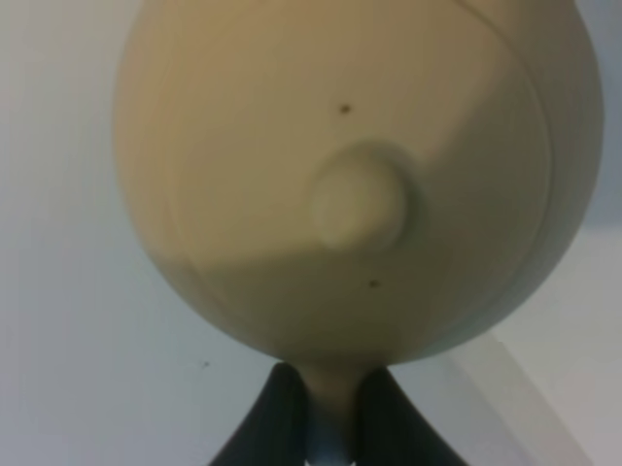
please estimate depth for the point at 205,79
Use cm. I'd say 9.1 centimeters.
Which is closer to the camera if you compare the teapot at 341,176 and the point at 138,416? Closer: the teapot at 341,176
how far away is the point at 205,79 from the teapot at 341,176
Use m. Somewhere around 0.026 meters.
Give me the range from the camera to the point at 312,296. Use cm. The depth is 10.0 centimeters.
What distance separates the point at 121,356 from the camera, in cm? The depth is 24.4 centimeters.
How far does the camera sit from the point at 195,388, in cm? About 24.8 centimeters from the camera.
